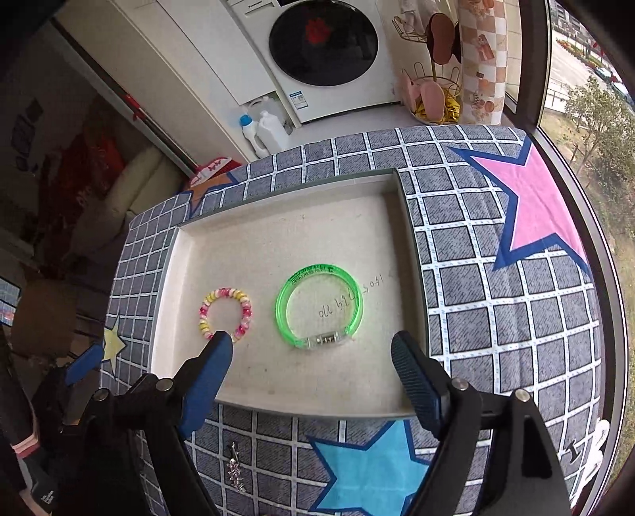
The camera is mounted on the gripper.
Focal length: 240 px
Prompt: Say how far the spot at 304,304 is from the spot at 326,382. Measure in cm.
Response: 7.3 centimeters

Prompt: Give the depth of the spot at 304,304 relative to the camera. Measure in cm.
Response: 22.2 centimeters

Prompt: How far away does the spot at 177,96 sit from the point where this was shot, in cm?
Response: 70.9 centimeters

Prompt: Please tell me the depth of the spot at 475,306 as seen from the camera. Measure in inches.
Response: 6.6 inches

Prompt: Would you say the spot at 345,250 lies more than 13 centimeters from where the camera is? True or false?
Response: True

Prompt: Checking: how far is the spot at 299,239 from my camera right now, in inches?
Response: 9.9 inches

